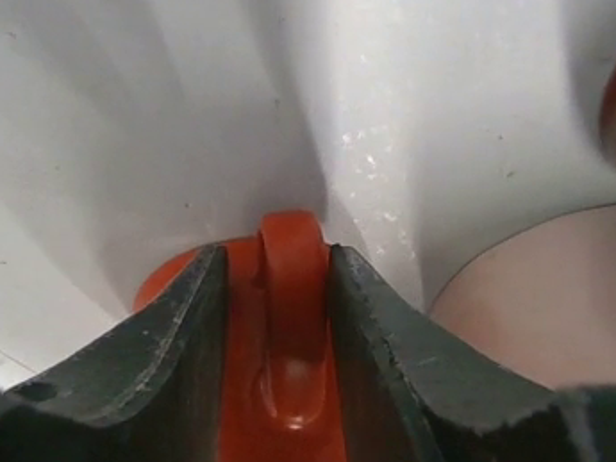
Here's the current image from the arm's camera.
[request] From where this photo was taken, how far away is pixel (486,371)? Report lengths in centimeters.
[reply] 8.2 centimeters.
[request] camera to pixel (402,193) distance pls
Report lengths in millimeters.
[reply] 155 millimeters.
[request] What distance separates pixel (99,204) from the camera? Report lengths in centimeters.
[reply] 14.8 centimeters.
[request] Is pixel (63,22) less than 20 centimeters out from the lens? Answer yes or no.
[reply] Yes.
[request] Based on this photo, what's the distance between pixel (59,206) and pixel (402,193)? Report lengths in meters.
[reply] 0.074 meters.
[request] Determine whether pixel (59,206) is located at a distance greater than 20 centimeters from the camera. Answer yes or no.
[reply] No.
